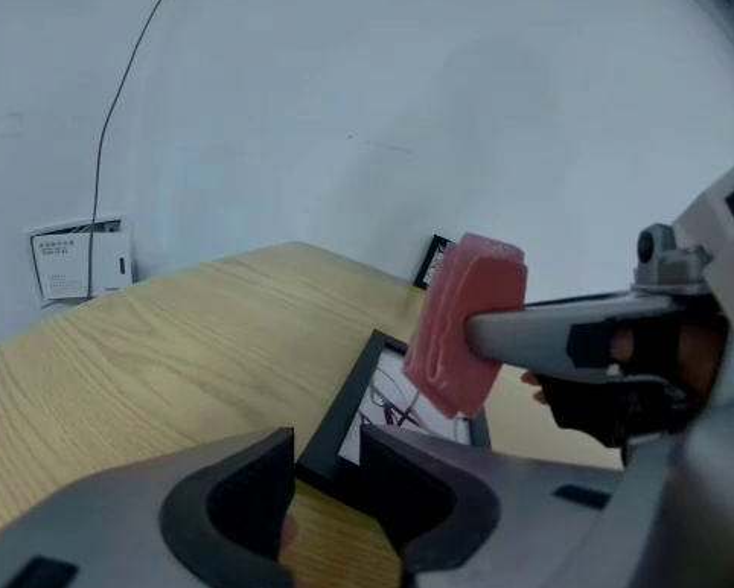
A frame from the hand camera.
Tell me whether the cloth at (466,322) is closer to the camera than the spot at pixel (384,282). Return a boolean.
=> true
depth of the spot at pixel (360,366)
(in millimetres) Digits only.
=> 169
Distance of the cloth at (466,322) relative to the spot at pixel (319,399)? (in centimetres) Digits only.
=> 10.4
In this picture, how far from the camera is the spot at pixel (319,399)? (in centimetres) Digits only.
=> 13.8
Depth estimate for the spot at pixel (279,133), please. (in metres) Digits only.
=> 0.440
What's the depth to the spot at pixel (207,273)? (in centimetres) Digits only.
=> 23.3
